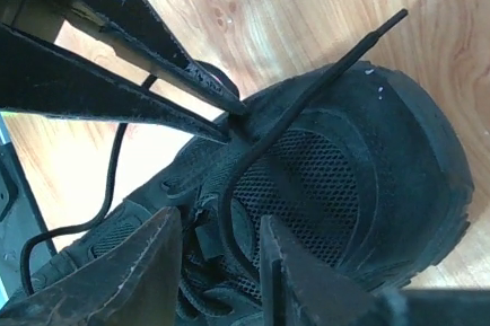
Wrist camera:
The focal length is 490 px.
1. Lateral offset, tool tip to the shoe @ 360,178? (Unit: cm)
Right 4.3 cm.
2. Along the approach direction, how far is the shoe @ 360,178 past the fingertips? (Unit: cm)
Approx. 0.7 cm.
